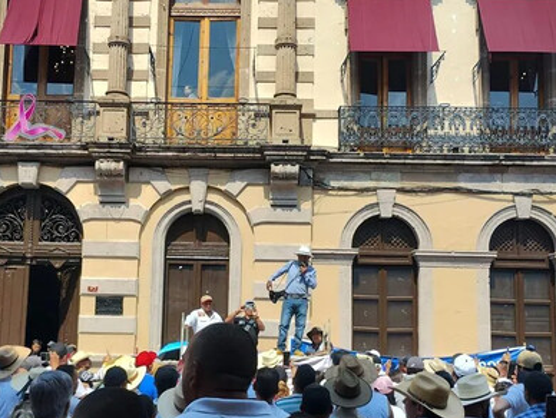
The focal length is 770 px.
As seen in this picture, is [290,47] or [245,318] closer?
[245,318]

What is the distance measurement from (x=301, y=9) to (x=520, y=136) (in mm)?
5975

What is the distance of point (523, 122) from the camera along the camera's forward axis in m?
18.6

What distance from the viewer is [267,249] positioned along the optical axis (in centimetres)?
1756

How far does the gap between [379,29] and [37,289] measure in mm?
10559

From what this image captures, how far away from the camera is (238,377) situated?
125 inches

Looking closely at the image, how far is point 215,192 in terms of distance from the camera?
17.9 m

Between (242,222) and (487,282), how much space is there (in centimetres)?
575

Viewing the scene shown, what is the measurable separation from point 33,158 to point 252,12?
6.33 metres

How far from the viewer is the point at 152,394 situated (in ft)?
29.9

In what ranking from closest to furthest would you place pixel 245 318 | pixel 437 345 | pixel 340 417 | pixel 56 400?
pixel 56 400 → pixel 340 417 → pixel 245 318 → pixel 437 345

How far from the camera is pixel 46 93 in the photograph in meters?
18.6

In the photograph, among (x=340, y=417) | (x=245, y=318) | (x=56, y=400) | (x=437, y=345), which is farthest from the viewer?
(x=437, y=345)

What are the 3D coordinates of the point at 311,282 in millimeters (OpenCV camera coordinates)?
(640, 1418, 14758)

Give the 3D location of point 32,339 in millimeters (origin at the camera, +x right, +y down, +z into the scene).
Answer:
(-6186, 3296, 18796)

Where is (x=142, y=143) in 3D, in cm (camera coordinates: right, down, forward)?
(-313, -151, 1769)

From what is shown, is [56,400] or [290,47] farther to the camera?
[290,47]

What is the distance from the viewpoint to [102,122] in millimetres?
17526

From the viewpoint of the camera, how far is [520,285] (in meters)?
18.2

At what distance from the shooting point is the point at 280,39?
1825 centimetres

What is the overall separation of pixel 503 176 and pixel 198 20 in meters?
8.21

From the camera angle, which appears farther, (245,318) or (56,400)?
(245,318)

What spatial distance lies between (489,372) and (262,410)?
8.38 meters
